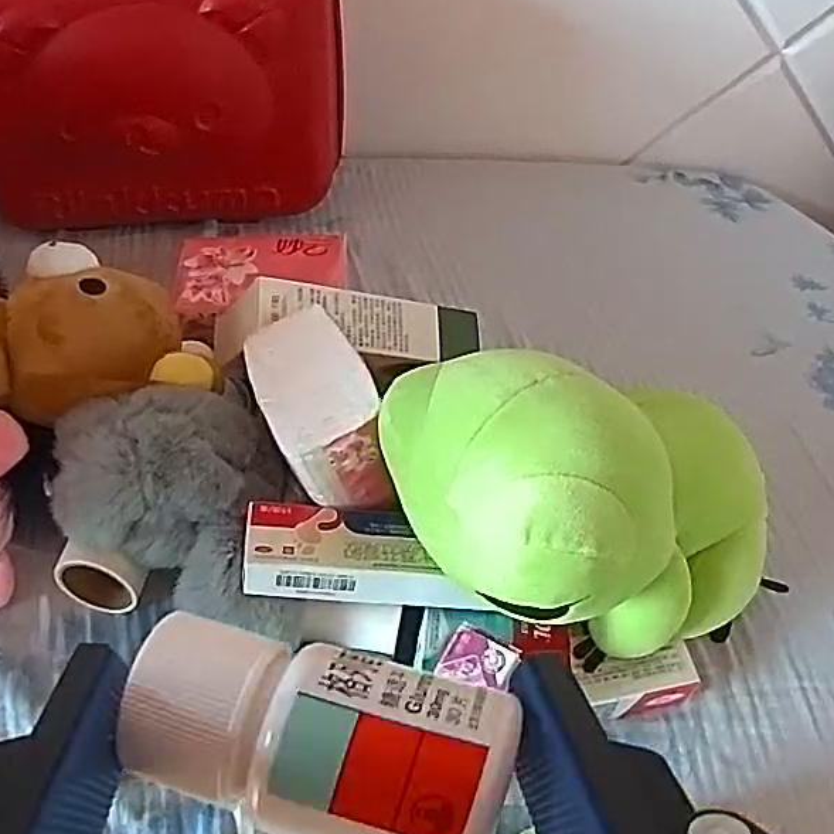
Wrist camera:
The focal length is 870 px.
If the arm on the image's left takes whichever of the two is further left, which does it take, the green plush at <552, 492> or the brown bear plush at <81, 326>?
The brown bear plush
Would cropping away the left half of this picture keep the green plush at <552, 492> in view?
Yes
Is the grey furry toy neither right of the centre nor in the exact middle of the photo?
Yes
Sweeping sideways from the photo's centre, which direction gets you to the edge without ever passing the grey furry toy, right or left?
Right
